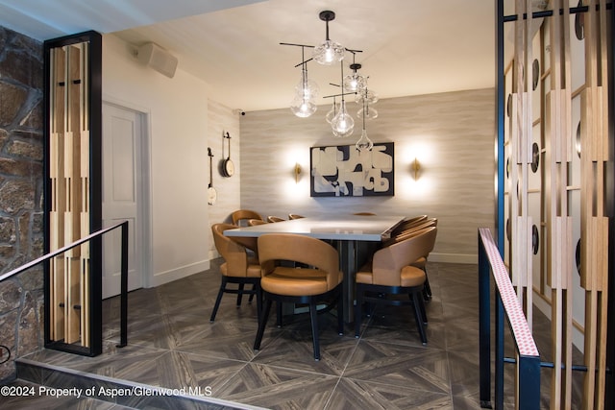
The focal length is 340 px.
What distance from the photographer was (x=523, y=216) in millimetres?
1586

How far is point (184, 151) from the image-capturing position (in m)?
4.89

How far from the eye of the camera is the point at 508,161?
4.27 metres

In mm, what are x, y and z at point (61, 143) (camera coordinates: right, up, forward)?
(-1797, 448, 2514)

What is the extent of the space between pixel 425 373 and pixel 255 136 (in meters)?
5.63

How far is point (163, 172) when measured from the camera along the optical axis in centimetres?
447

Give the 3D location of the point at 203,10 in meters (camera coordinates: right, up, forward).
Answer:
(-0.66, 1.24, 2.18)

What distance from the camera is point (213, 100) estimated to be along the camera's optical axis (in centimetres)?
605

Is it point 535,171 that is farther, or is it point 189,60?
point 189,60

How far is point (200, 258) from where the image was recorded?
208 inches

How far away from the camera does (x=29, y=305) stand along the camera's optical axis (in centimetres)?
246

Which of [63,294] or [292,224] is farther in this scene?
[292,224]

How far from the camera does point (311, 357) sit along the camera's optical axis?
2326 millimetres

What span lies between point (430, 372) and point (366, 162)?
4413mm

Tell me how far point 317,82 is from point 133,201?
3.04 m

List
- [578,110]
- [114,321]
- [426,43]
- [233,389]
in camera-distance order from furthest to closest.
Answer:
[426,43] > [114,321] > [578,110] > [233,389]

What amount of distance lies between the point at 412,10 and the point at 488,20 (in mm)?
834

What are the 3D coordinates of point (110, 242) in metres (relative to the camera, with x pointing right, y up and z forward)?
(-2.21, -0.42, 3.86)

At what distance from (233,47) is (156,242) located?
254cm

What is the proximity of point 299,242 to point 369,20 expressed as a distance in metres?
2.43

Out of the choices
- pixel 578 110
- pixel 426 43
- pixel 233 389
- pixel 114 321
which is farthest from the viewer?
pixel 426 43

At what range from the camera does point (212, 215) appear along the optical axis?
19.6ft

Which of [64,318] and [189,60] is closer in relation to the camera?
[64,318]
